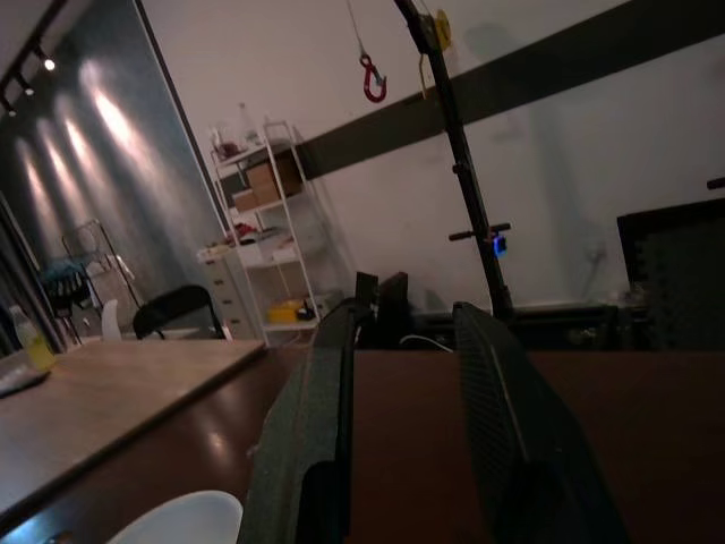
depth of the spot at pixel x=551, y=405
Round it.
roughly 3 inches

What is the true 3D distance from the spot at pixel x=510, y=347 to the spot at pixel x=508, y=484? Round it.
roughly 1 inch

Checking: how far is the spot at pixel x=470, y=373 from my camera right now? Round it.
roughly 4 inches

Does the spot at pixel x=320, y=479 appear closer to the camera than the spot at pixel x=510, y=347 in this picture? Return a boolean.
true

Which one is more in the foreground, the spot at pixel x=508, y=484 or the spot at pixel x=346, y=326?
the spot at pixel x=508, y=484

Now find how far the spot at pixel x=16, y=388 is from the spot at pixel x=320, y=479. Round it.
roughly 57 inches

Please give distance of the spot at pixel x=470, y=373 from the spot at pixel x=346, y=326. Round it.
roughly 1 inch

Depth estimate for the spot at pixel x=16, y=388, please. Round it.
roughly 46 inches

